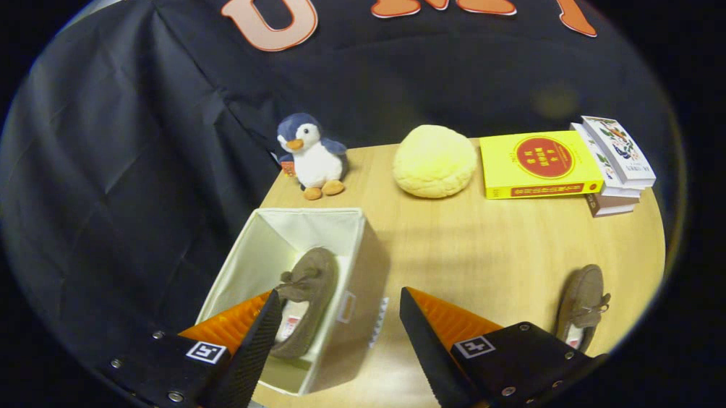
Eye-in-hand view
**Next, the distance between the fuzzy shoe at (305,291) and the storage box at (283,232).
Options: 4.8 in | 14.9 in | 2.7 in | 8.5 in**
4.8 in

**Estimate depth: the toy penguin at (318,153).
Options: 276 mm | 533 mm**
533 mm

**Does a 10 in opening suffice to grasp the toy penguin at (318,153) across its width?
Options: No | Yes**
Yes

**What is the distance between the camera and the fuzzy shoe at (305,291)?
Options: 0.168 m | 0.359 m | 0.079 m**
0.359 m

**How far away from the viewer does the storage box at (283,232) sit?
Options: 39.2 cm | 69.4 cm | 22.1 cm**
39.2 cm

